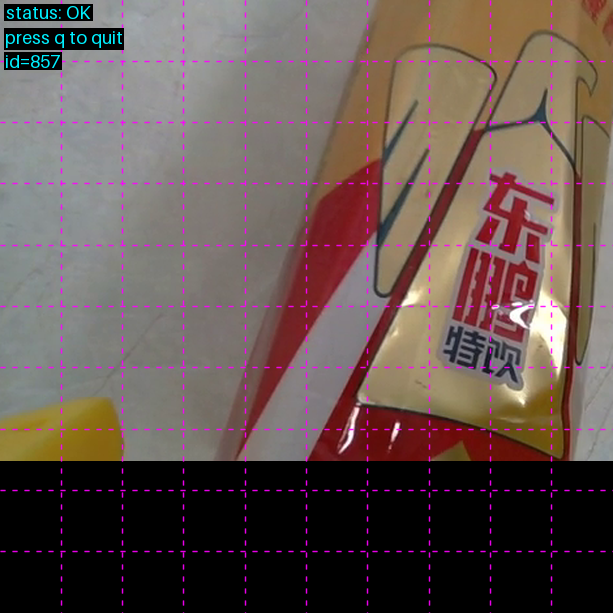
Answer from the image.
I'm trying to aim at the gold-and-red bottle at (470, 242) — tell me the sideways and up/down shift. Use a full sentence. The gripper is lined up with the gold-and-red bottle at (470, 242) once it moves 1.7 cm right and 3.0 cm up.
